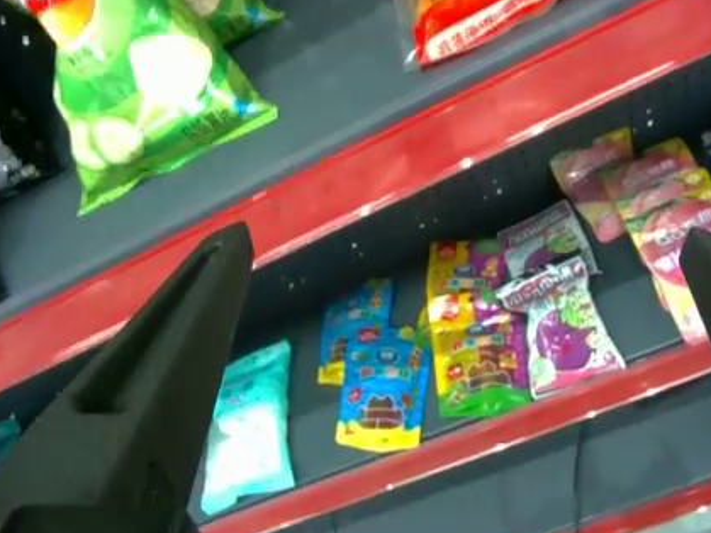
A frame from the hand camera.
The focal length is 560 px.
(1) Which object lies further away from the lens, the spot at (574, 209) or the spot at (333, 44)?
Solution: The spot at (574, 209).
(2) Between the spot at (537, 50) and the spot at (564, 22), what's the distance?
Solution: Roughly 0.7 inches.
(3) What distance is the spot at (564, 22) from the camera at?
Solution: Roughly 10.8 inches.
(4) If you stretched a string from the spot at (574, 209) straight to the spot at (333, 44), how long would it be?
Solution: Roughly 17.0 inches.
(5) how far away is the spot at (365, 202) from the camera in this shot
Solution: Roughly 12.8 inches.
